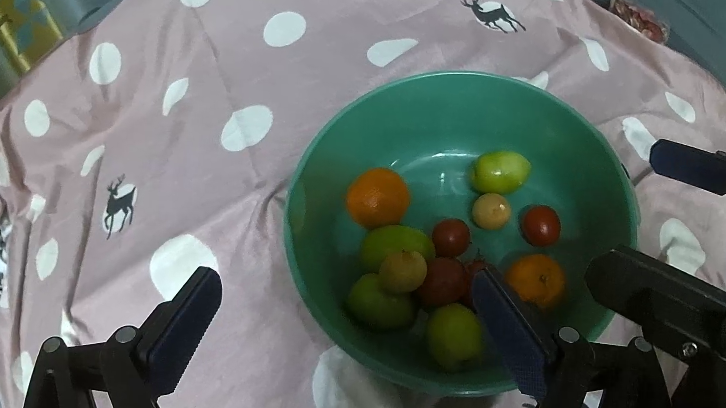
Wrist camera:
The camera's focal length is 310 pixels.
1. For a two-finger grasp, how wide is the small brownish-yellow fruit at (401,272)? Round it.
approximately 3 centimeters
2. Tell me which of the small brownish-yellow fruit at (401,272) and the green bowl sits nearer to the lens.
the small brownish-yellow fruit
